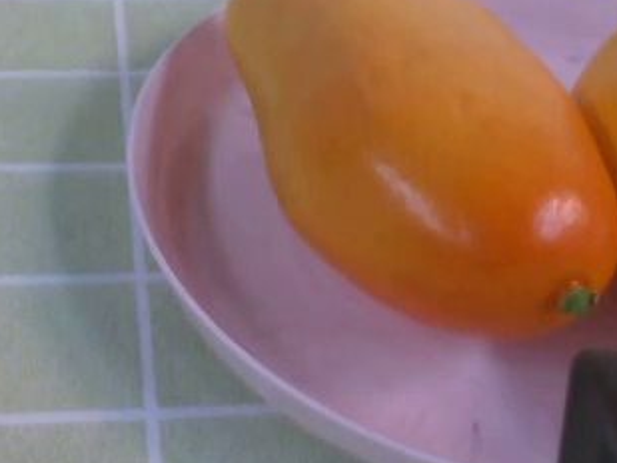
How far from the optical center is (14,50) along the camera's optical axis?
347mm

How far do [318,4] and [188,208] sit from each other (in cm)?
6.3

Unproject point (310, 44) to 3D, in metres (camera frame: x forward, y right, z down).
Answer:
(0.266, 0.001, -0.041)

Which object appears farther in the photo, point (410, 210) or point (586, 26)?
point (586, 26)

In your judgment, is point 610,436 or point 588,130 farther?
point 588,130

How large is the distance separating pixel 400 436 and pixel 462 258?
0.046 meters

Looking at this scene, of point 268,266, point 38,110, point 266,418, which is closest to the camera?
point 266,418

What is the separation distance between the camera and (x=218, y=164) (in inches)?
12.48

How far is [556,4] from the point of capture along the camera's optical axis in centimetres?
37.3

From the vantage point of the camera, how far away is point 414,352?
0.279 metres

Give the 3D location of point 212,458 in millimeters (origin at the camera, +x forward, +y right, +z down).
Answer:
(254, -20, 48)

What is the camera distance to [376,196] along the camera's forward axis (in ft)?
0.793

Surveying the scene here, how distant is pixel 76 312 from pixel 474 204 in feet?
0.321

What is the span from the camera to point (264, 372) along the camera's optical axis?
0.247 metres

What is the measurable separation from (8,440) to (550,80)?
0.139 m

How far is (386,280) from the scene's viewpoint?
0.815 ft

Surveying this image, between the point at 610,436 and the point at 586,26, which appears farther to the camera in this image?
the point at 586,26

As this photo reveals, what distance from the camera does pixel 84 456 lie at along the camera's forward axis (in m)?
0.250

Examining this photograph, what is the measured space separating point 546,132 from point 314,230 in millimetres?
51

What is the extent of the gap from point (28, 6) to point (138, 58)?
4.2cm

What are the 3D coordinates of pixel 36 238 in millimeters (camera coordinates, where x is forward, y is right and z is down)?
(293, -67, 2)

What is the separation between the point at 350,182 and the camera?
0.801 feet

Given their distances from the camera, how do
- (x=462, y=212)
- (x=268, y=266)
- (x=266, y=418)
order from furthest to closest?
(x=268, y=266) > (x=266, y=418) > (x=462, y=212)
